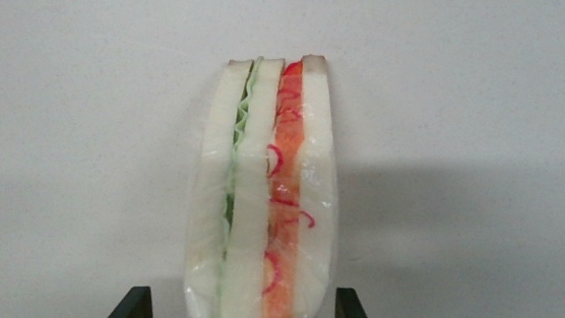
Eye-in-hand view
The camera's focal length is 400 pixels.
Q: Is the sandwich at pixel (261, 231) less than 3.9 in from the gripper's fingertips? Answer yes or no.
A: yes
